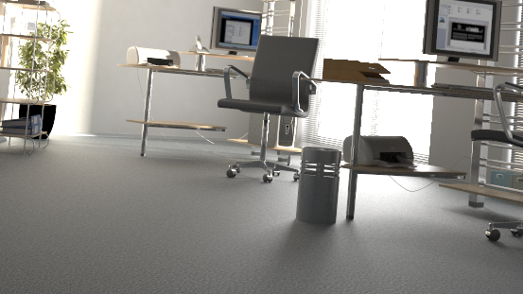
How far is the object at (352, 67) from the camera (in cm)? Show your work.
Endpoints: (322, 70), (389, 70)
Real size ≈ 37.1 cm
Size in pixels = 389 − 322 = 67 px
Focal length ≈ 840 px
Depth = focal length × real size ÷ size in pixels = 840 × 37.1 ÷ 67 = 465.1 cm
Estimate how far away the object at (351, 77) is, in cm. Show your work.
Endpoints: (322, 75), (388, 81)
Real size ≈ 36.9 cm
Size in pixels = √((388 − 322)² + (81 − 75)²) = 66 px
Depth = focal length × real size ÷ size in pixels = 840 × 36.9 ÷ 66 = 469.6 cm
